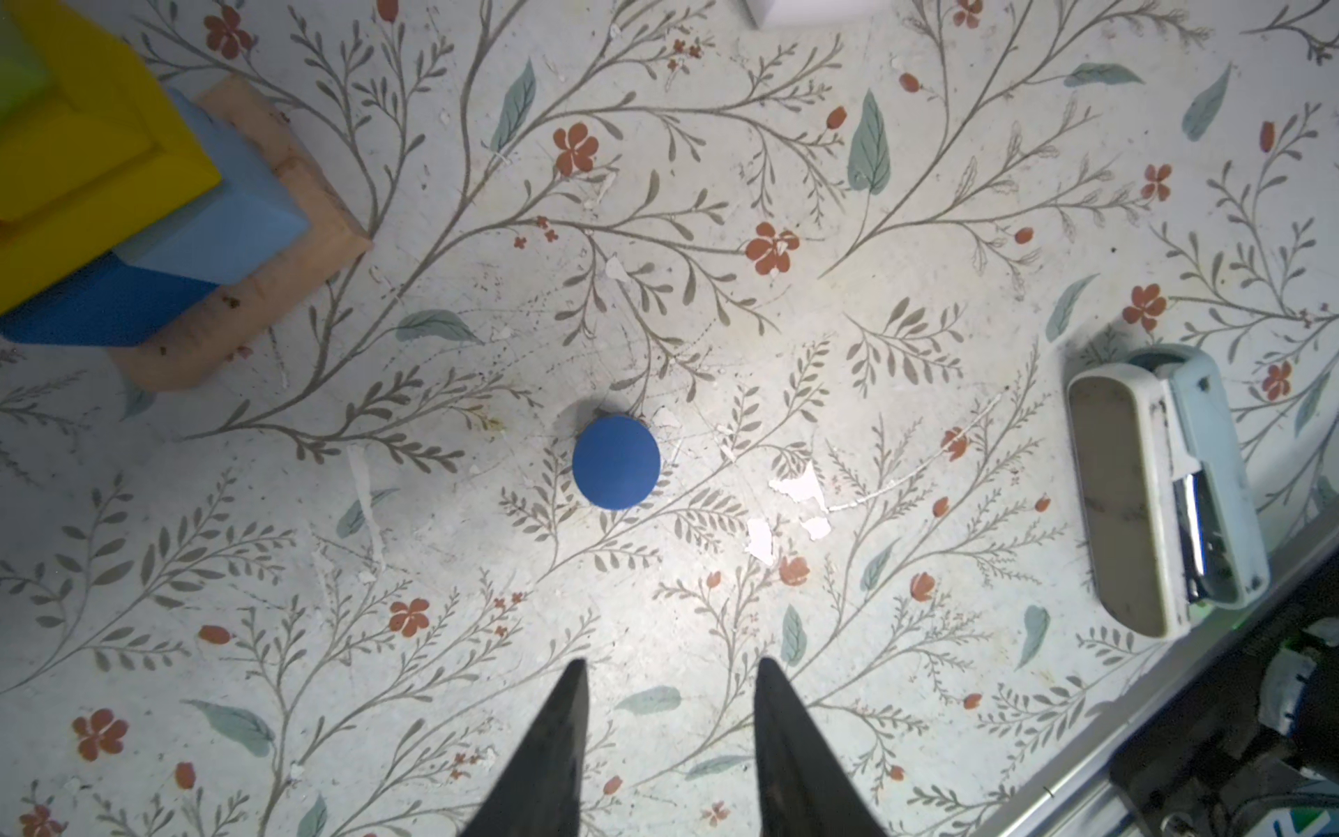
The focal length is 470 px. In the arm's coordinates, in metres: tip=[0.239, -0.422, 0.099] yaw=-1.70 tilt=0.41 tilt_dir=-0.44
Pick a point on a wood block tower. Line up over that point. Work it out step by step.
Wood block tower: pixel (145, 203)
Where the gripper would land: (636, 546)
Error right in the picture ≈ -0.109 m
Error up in the picture ≈ 0.094 m
Picture right, in the arm's axes = (cos(yaw), sin(yaw)) = (cos(-1.70), sin(-1.70)) = (-0.129, -0.992)
Picture up, in the arm's axes = (-sin(yaw), cos(yaw)) = (0.992, -0.129)
Move = error right × picture right + error up × picture up = -0.109 × (-0.129, -0.992) + 0.094 × (0.992, -0.129) = (0.107, 0.096) m
New position = tip + move = (0.239, -0.422) + (0.107, 0.096) = (0.346, -0.326) m
Length of the move = √(0.107² + 0.096²) = 0.144 m
Lined up already (within 0.02 m)? 0.144 ≥ 0.02, so no
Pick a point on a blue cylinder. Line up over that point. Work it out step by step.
Blue cylinder: pixel (616, 461)
Where the gripper would land: (636, 546)
Error right in the picture ≈ -0.007 m
Error up in the picture ≈ 0.033 m
Picture right, in the arm's axes = (cos(yaw), sin(yaw)) = (cos(-1.70), sin(-1.70)) = (-0.129, -0.992)
Picture up, in the arm's axes = (-sin(yaw), cos(yaw)) = (0.992, -0.129)
Move = error right × picture right + error up × picture up = -0.007 × (-0.129, -0.992) + 0.033 × (0.992, -0.129) = (0.034, 0.003) m
New position = tip + move = (0.239, -0.422) + (0.034, 0.003) = (0.273, -0.419) m
Length of the move = √(0.034² + 0.003²) = 0.034 m
Lined up already (within 0.02 m)? 0.034 ≥ 0.02, so no
